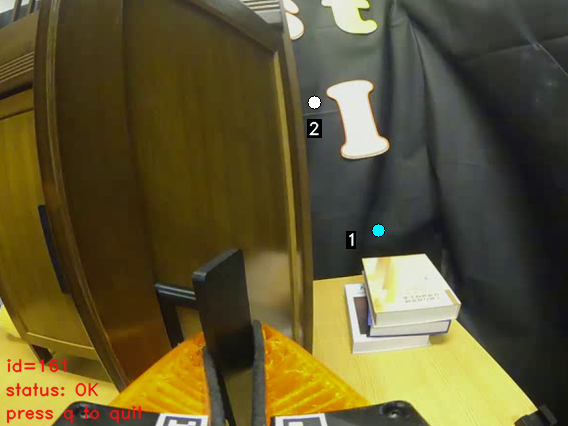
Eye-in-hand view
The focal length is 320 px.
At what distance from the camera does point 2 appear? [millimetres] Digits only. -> 1057
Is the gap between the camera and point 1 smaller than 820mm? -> no
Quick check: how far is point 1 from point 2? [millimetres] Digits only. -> 575
